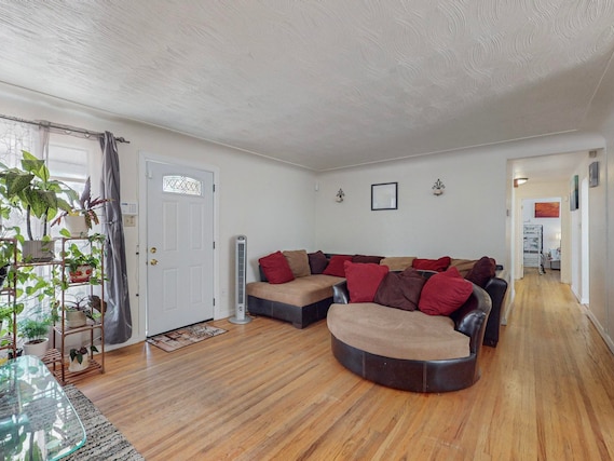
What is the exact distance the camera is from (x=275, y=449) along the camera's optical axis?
1706 millimetres

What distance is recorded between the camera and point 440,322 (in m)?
2.59

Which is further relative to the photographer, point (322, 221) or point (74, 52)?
point (322, 221)

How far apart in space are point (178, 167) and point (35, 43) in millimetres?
1905

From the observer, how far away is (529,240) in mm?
9759

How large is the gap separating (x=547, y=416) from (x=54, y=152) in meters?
4.47

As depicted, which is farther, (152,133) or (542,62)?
(152,133)

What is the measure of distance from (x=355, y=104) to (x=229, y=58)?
1219mm

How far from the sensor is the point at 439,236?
15.3 ft

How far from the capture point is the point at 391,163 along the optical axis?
504 centimetres

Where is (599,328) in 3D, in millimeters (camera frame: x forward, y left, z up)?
(3691, -3565, -1199)

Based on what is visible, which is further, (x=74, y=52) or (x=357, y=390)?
(x=357, y=390)

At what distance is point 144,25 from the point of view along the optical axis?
1.63 m

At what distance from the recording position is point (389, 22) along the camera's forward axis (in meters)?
1.63

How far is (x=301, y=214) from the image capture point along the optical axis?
5702mm

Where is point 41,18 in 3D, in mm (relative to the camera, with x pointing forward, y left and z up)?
(1546, 1423, 1132)

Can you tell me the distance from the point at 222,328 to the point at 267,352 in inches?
37.2

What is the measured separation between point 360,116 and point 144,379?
124 inches

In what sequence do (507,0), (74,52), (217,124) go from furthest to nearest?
(217,124) > (74,52) > (507,0)

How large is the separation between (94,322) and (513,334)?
4.61 meters

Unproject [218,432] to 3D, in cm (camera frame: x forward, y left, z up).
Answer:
(185, 56, -127)

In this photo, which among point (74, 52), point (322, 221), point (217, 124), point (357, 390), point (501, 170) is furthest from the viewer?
point (322, 221)

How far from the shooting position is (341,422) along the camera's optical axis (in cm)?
196
